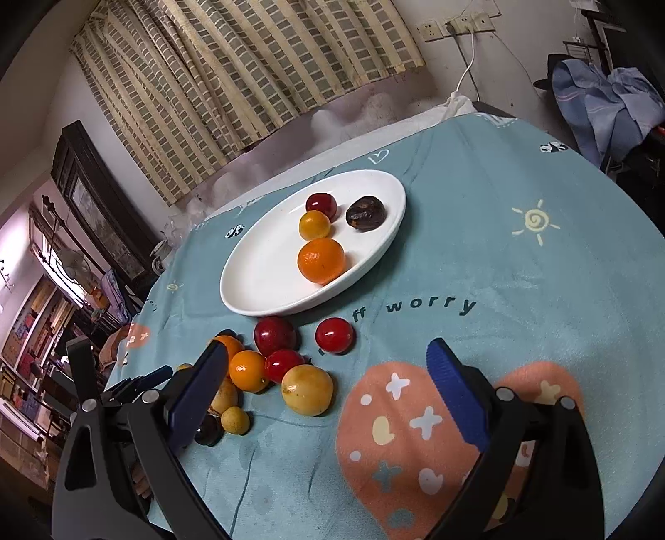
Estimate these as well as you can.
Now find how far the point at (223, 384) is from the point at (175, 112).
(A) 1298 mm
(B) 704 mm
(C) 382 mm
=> (A) 1298 mm
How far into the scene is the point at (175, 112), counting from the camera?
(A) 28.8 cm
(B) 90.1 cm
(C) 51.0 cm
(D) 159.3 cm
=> (B) 90.1 cm
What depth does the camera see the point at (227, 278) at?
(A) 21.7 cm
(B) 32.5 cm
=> (B) 32.5 cm
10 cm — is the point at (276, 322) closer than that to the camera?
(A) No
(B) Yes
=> (A) No
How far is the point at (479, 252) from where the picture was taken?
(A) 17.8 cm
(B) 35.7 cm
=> (A) 17.8 cm
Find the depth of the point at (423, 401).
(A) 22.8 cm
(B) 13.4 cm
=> (B) 13.4 cm
